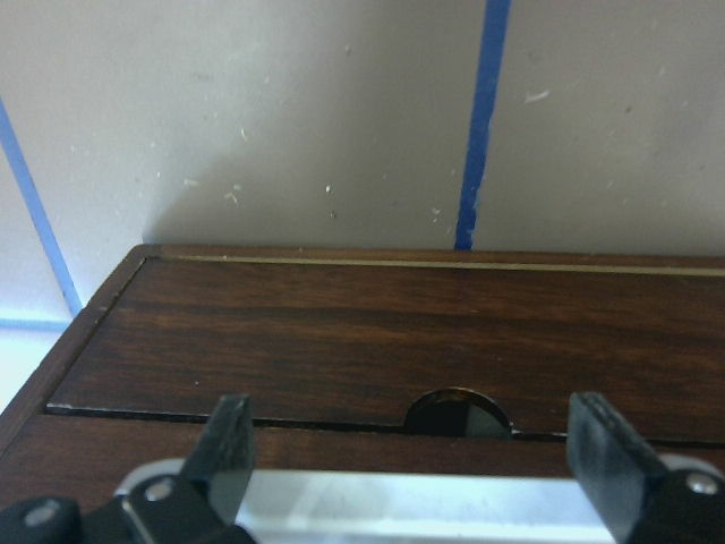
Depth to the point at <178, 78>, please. Depth: 249 millimeters.
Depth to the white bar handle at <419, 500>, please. Depth: 165 millimeters.
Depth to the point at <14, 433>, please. Depth: 198 millimeters.
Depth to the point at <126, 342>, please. Depth: 236 millimeters.
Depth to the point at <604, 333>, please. Depth: 236 millimeters.
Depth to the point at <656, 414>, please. Depth: 199 millimeters.
